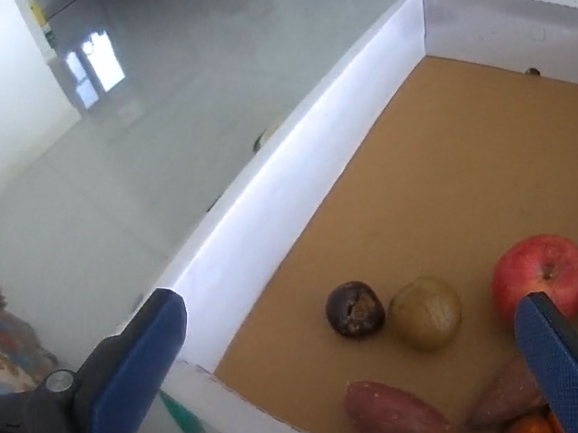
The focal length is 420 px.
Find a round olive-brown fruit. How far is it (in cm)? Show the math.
Position in the image: (425, 309)
Opposite edges: (401, 339), (452, 288)
Apparent span = √((452 − 401)² + (339 − 288)²) = 72 px
Physical span ≈ 4.6 cm
Distance from the camera = focal length × physical span / apparent span = 420 × 4.6 / 72 = 26.8 cm
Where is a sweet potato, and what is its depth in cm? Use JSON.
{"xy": [406, 427], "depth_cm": 20.1}
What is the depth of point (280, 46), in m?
1.802
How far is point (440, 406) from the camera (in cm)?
23.7
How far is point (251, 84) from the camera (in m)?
1.614
